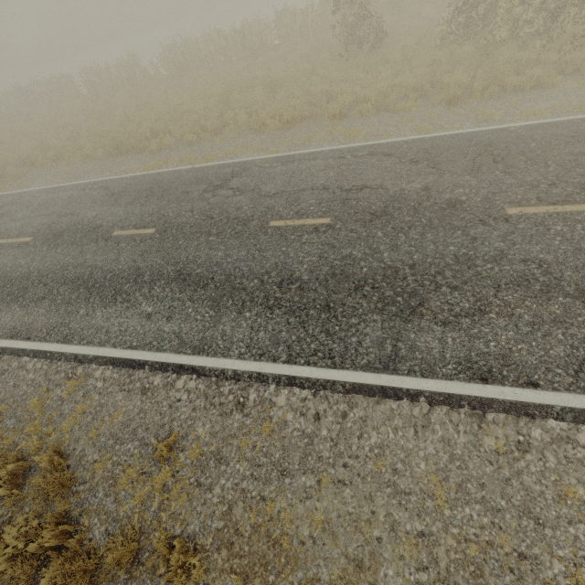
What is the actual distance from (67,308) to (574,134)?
500 inches

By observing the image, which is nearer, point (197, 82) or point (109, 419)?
point (109, 419)

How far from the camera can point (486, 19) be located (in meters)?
11.2

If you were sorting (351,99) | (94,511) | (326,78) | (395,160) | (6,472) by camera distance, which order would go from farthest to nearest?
(326,78) > (351,99) > (395,160) > (6,472) > (94,511)

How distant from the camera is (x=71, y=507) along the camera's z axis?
14.8 ft

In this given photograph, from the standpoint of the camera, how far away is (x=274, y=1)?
33344 mm

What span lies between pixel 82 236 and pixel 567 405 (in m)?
11.7

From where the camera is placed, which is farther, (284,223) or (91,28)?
(91,28)

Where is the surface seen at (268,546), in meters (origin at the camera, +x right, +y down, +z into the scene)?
(-0.30, 3.19, 3.68)

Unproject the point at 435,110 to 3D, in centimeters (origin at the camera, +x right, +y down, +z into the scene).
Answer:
(458, -584, 937)

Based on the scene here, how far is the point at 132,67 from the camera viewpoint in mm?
20312

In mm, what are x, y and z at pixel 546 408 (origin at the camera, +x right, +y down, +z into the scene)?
(3284, 1497, 3787)

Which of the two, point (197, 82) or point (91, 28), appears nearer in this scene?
point (197, 82)

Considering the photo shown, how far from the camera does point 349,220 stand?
6.62 meters

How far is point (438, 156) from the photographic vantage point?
743 cm

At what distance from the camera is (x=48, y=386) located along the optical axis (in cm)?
607

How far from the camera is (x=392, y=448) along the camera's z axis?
13.2 feet

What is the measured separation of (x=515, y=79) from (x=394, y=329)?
33.0 feet

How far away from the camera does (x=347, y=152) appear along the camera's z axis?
8.66 meters

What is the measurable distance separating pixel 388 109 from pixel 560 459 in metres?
10.7

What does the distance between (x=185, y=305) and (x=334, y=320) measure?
3.23m

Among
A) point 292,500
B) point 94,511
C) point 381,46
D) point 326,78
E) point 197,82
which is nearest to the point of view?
point 292,500
